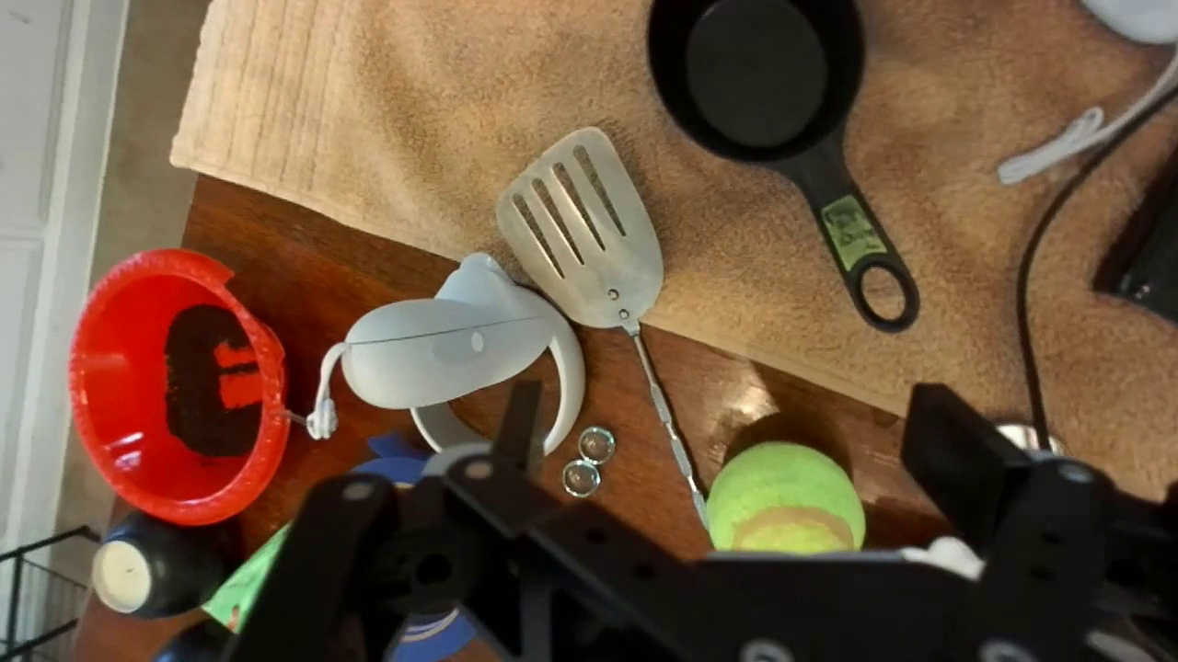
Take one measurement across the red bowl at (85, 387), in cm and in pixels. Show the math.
Real span ≈ 14.6 cm
Edge pixels: (165, 250), (190, 525)
Span in pixels = √((190 - 165)² + (525 - 250)²) = 276 px
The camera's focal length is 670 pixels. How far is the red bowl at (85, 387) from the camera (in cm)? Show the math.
Distance = focal length × real span / span in pixels = 670 × 14.6 / 276 = 35.4 cm
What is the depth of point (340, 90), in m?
0.36
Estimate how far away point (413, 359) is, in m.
0.24
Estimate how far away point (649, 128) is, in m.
0.32
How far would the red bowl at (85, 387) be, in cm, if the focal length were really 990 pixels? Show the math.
Distance = focal length × real span / span in pixels = 990 × 14.6 / 276 = 52.4 cm
